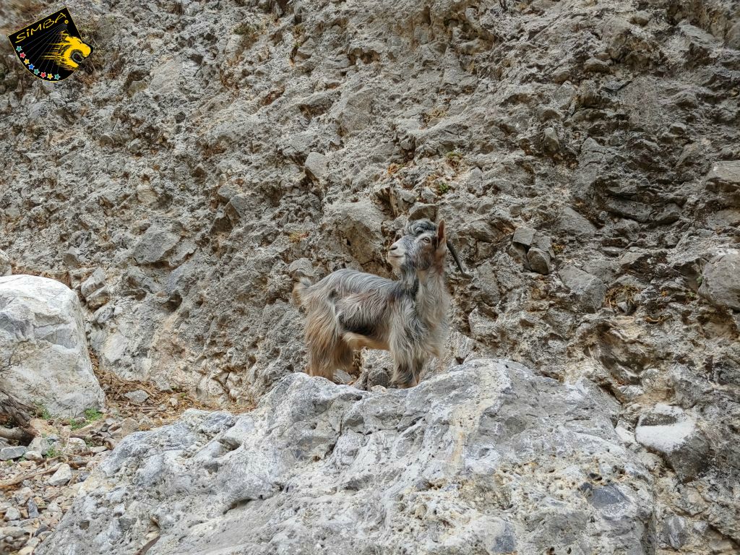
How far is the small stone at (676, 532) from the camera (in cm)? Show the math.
Opposite edges: (675, 514), (675, 549)
Physical size ≈ 14.7 cm
Size in pixels = 549 − 514 = 35 px
Focal length ≈ 550 px
Distance = focal length × physical size ÷ size in pixels = 550 × 14.7 ÷ 35 = 231.0 cm
